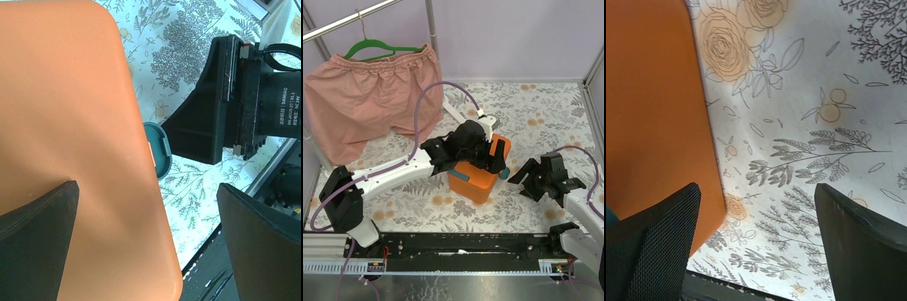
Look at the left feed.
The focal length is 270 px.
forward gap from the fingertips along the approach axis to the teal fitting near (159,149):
68 mm.
